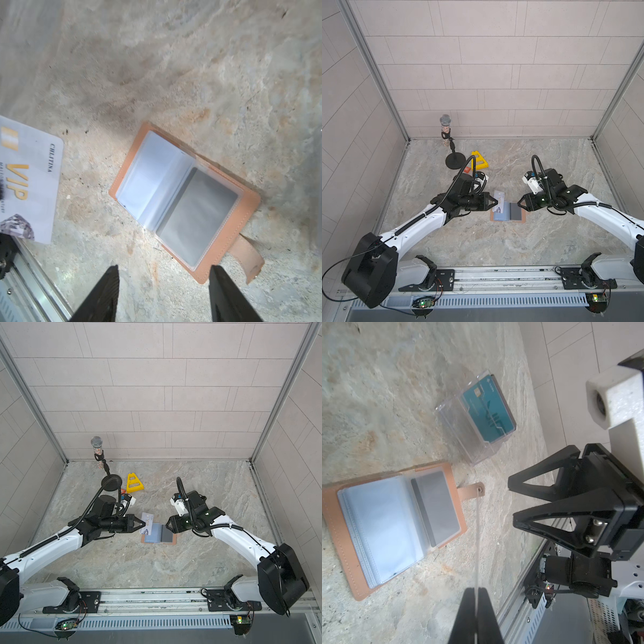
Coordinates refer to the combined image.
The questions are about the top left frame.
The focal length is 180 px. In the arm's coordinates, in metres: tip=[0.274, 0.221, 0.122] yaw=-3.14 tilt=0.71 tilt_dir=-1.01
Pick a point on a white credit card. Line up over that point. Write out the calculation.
White credit card: pixel (10, 173)
Spot straight below the gripper: (208, 233)
Error right in the image ≈ -0.107 m
Error up in the image ≈ 0.051 m
Image right, in the arm's axes = (cos(yaw), sin(yaw)) = (cos(-3.14), sin(-3.14)) = (-1.000, -0.002)
Image up, in the arm's axes = (-sin(yaw), cos(yaw)) = (0.002, -1.000)
Move = error right × image right + error up × image up = -0.107 × (-1.000, -0.002) + 0.051 × (0.002, -1.000) = (0.107, -0.051) m
New position = tip + move = (0.274, 0.221) + (0.107, -0.051) = (0.381, 0.170) m
Length of the move = √(0.107² + (-0.051)²) = 0.119 m
Lined up before the move (within 0.02 m)? 0.119 ≥ 0.02, so no
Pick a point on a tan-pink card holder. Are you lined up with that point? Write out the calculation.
Tan-pink card holder: pixel (248, 201)
Spot straight below the gripper: (208, 233)
Error right in the image ≈ 0.040 m
Error up in the image ≈ 0.033 m
Image right, in the arm's axes = (cos(yaw), sin(yaw)) = (cos(-3.14), sin(-3.14)) = (-1.000, -0.002)
Image up, in the arm's axes = (-sin(yaw), cos(yaw)) = (0.002, -1.000)
Move = error right × image right + error up × image up = 0.040 × (-1.000, -0.002) + 0.033 × (0.002, -1.000) = (-0.040, -0.033) m
New position = tip + move = (0.274, 0.221) + (-0.040, -0.033) = (0.234, 0.188) m
Length of the move = √((-0.040)² + (-0.033)²) = 0.052 m
Lined up (within 0.02 m)? 0.052 ≥ 0.02, so no
